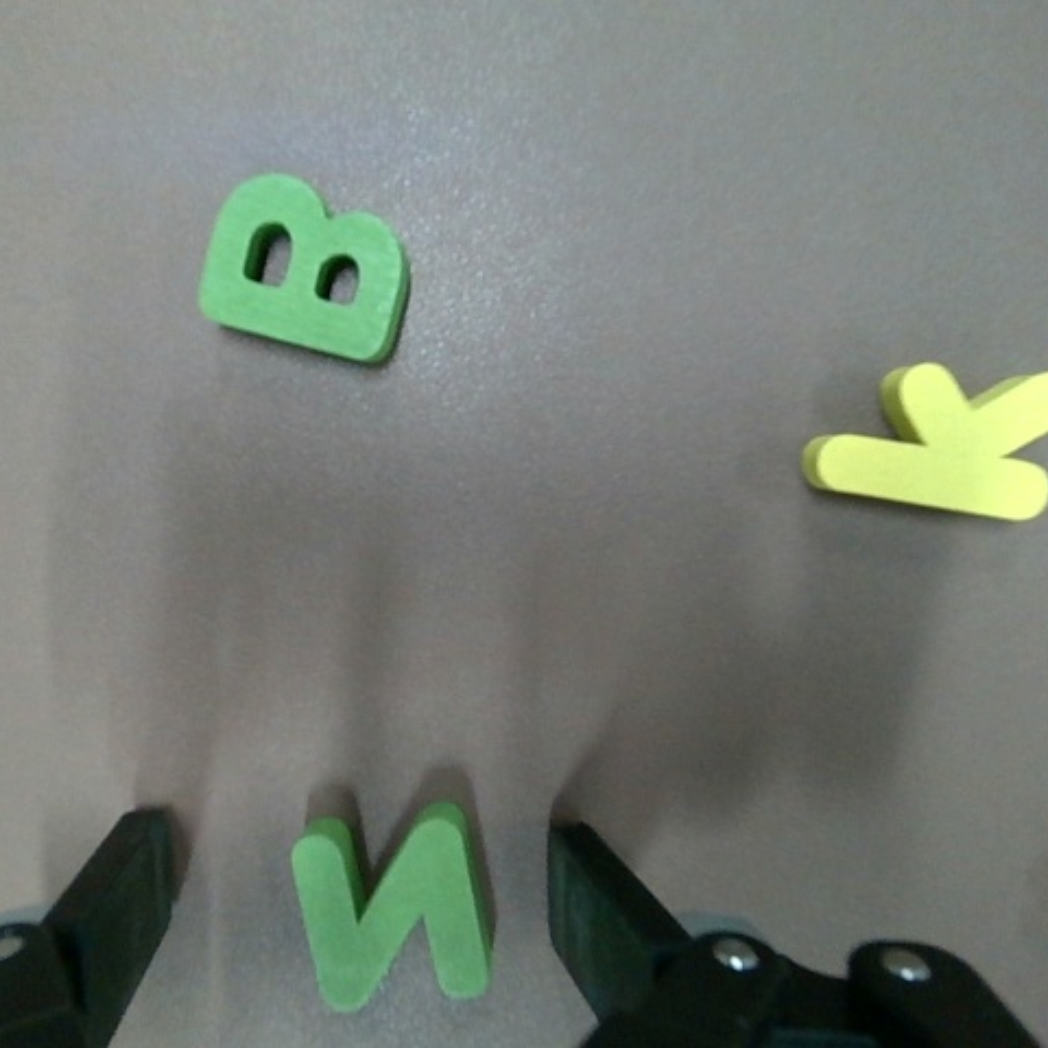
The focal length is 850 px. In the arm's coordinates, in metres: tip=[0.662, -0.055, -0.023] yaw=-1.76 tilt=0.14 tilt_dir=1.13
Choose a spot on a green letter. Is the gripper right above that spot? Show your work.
Green letter: pixel (359, 937)
Going straight down, the gripper lands at: (363, 834)
Offset right in the image ≈ 0.003 m
Offset up in the image ≈ -0.006 m
Image right, in the arm's axes = (cos(yaw), sin(yaw)) = (cos(-1.76), sin(-1.76)) = (-0.188, -0.982)
Image up, in the arm's axes = (-sin(yaw), cos(yaw)) = (0.982, -0.188)
Move = offset right · image right + offset up · image up = 0.003 · (-0.188, -0.982) + (-0.006) · (0.982, -0.188) = (-0.006, -0.002) m
Goal = tip + move = (0.662, -0.055) + (-0.006, -0.002) = (0.656, -0.057) m
Length of the move = √((-0.006)² + (-0.002)²) = 0.006 m
Lined up (within 0.02 m)? 0.006 < 0.02, so yes
